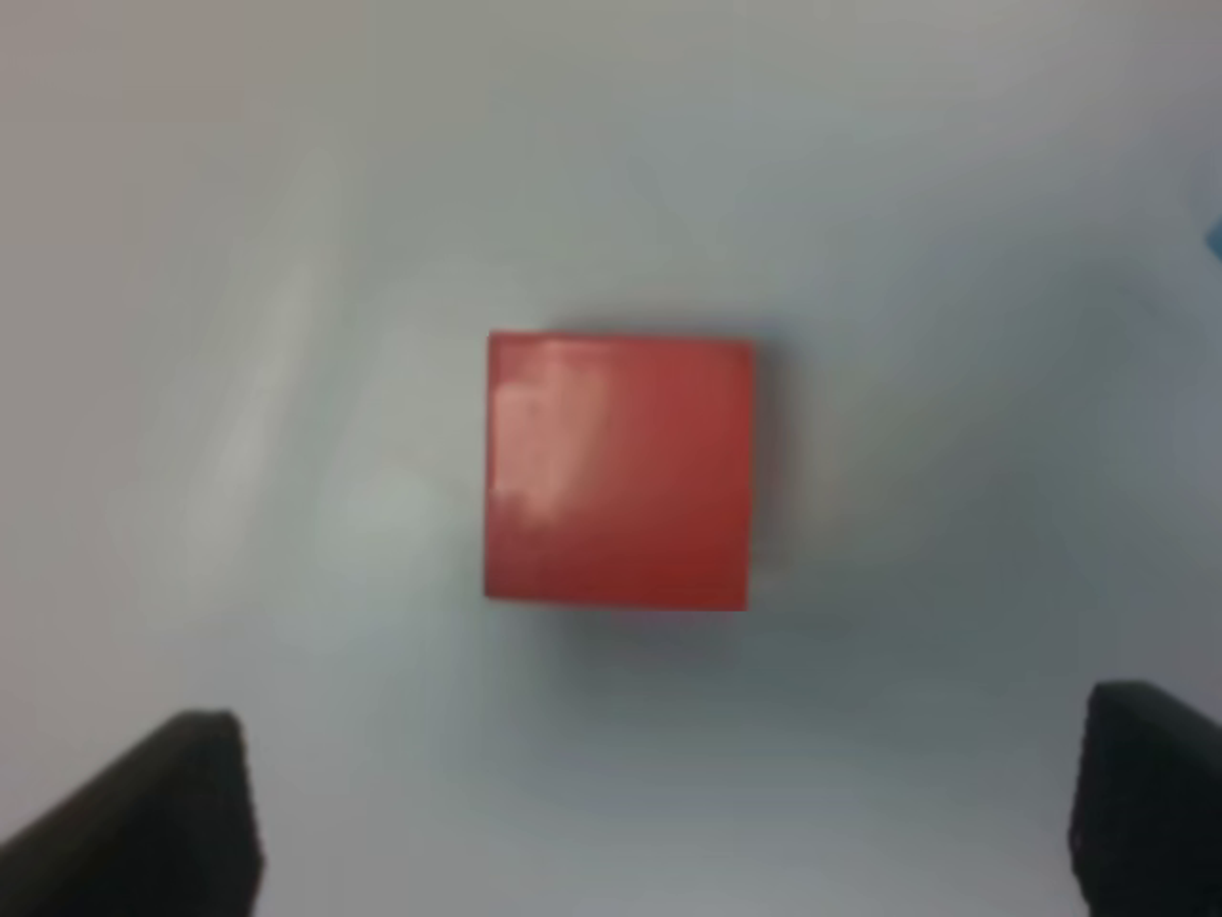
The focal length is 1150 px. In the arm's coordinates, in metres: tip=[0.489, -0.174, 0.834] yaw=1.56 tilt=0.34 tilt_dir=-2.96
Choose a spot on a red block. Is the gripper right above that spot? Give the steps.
Red block: at (619, 472)
Where the gripper would land: (667, 603)
Offset right in the picture ≈ -0.006 m
Offset up in the picture ≈ 0.027 m
Picture right, in the arm's axes = (cos(yaw), sin(yaw)) = (cos(1.56), sin(1.56)) = (0.011, 1.000)
Picture up, in the arm's axes = (-sin(yaw), cos(yaw)) = (-1.000, 0.011)
Move = offset right × picture right + offset up × picture up = -0.006 × (0.011, 1.000) + 0.027 × (-1.000, 0.011) = (-0.027, -0.006) m
Goal = tip + move = (0.489, -0.174) + (-0.027, -0.006) = (0.462, -0.180) m
Length of the move = √((-0.027)² + (-0.006)²) = 0.028 m
Lined up (within 0.02 m)? 0.028 ≥ 0.02, so no
